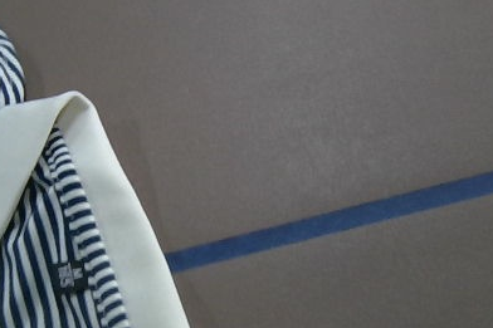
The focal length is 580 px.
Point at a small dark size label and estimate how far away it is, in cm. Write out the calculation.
Pixel: (68, 274)
Edges: (54, 280), (85, 274)
Apparent size = sqrt((85 - 54)^2 + (280 - 274)^2) = 32 px
Actual size: about 1.3 cm
Distance = focal length * actual size / apparent size = 580 * 1.3 / 32 = 23.6 cm
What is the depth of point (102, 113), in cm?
29.0
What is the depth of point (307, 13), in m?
0.30
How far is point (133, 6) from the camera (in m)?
0.32
